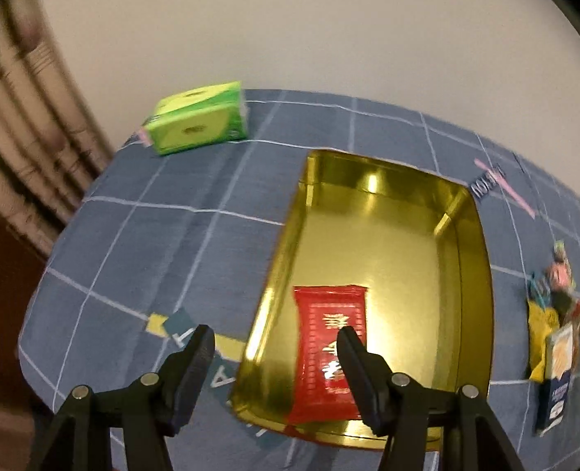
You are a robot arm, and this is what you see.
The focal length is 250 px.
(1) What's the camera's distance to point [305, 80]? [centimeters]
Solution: About 39.7 centimeters
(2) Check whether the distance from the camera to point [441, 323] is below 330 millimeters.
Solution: Yes
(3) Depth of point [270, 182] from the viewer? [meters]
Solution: About 0.278 meters
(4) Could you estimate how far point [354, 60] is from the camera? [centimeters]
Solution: About 34.4 centimeters
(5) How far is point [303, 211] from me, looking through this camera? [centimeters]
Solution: About 24.9 centimeters
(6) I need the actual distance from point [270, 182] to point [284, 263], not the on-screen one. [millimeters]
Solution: About 115 millimeters
